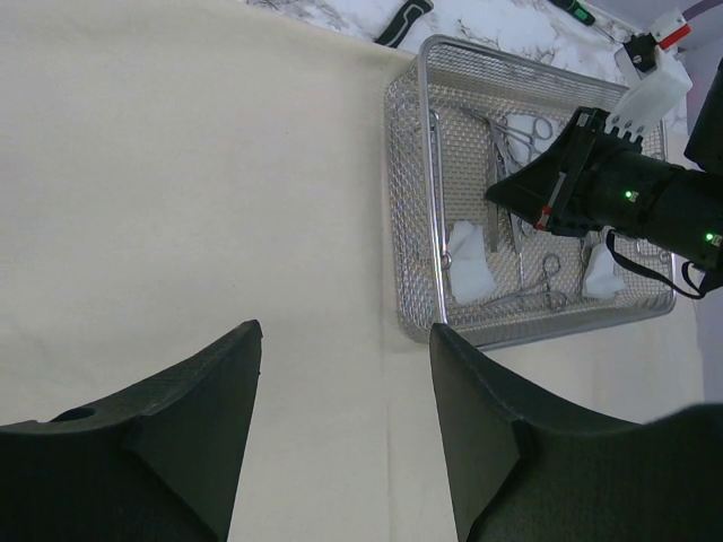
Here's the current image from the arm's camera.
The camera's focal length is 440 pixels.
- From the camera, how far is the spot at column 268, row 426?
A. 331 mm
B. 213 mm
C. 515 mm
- A.
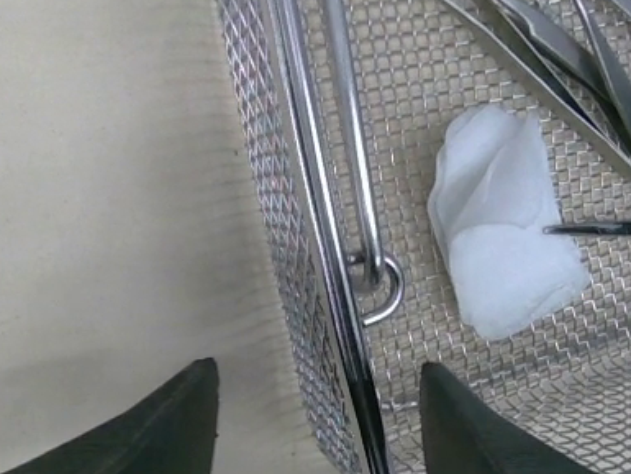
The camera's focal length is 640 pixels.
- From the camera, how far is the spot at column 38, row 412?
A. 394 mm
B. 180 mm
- B.
